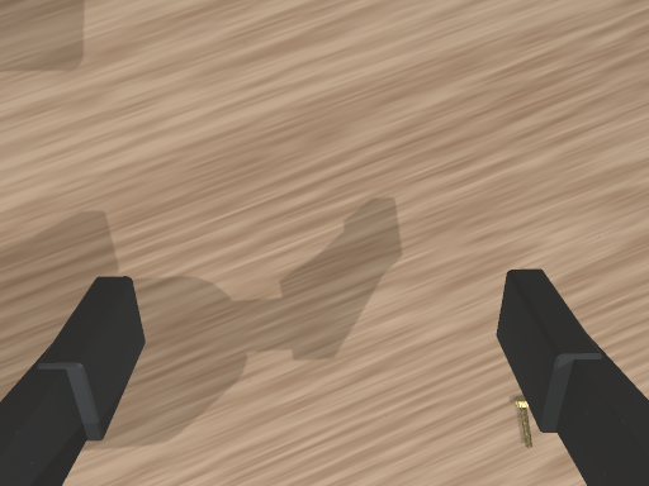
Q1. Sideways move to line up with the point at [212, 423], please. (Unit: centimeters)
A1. 4.4 cm left or so.

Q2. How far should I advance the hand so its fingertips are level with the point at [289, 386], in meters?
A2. 0.050 m.

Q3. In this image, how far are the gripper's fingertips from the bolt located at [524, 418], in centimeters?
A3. Around 13.6 cm, I'd say.

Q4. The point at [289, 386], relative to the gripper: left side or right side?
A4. That's left.

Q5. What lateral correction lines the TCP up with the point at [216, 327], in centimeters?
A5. That's 4.2 cm left.

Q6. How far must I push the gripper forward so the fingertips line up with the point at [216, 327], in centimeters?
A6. 5.7 cm.

